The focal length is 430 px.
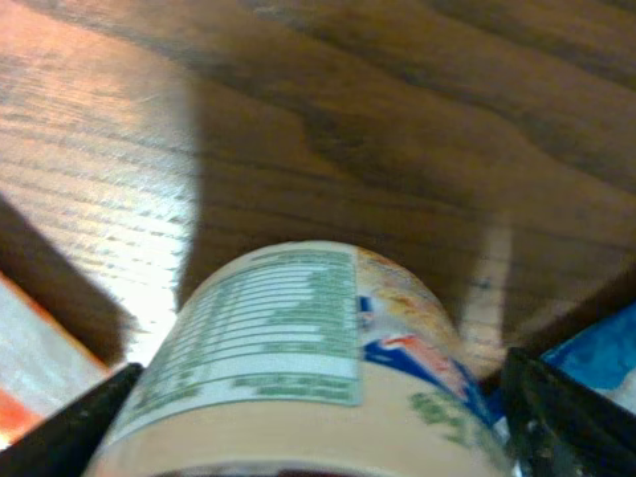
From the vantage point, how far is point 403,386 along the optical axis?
2.52 inches

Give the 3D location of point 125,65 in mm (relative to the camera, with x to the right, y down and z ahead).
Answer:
(-40, -36, 88)

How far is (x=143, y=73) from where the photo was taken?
0.09 metres

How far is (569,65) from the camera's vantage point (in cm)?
8.3

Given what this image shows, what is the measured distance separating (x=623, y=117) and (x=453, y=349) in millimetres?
58

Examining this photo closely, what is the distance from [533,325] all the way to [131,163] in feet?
0.33

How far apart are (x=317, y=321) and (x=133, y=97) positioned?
0.200 ft

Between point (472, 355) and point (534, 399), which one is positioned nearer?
point (534, 399)

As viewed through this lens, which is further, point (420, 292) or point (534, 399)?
point (420, 292)

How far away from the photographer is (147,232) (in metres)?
0.10

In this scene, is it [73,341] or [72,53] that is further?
[73,341]

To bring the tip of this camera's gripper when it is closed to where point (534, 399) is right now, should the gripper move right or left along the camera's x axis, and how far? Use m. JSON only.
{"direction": "right", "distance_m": 0.038}

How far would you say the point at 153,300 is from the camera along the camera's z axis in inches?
4.23

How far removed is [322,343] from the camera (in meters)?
0.07

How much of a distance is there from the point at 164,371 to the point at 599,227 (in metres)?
0.09

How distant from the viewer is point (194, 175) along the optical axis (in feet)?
0.31

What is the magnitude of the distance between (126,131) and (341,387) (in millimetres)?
71

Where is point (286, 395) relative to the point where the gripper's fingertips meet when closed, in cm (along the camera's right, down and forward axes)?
(-0.4, -1.3, -3.6)

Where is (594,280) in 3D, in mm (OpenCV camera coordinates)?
(64, 10, 99)

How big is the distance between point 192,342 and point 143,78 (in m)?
0.06

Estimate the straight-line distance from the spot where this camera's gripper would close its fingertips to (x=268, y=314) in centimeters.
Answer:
3.0

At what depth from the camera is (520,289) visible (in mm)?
101

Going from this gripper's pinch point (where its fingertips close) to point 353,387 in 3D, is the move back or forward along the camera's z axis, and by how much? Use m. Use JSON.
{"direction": "back", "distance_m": 0.034}

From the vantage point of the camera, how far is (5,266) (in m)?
0.11

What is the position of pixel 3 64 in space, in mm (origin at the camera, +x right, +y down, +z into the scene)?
(-66, -37, 89)
